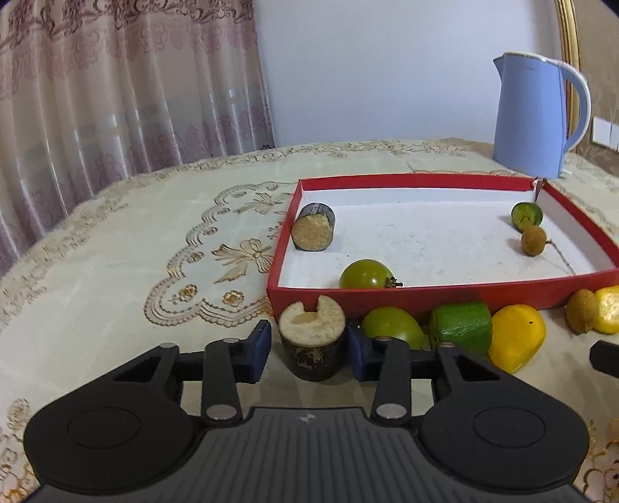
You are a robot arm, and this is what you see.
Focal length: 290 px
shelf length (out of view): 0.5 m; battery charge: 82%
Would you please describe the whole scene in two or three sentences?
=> A white tray with a red rim sits on a cream tablecloth with a gold floral pattern, and there are small fruits and cut vegetable pieces in it and in front of it. A light blue jug stands behind it to the right, and a patterned curtain hangs at the back left. The dark jaws of a gripper reach in from the bottom of the view.
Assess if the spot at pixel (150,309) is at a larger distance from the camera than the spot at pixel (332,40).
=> Nope.
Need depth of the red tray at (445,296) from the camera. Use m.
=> 0.146 m.
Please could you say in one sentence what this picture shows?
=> The picture shows a gripper facing a row of small fruits and cut vegetable pieces beside a red-rimmed tray on a patterned tablecloth.
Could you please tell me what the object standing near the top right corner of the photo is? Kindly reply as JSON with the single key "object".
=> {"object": "light blue jug"}
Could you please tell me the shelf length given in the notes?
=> The shelf length is given as 0.5 m.
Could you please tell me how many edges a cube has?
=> A cube has 12 edges.
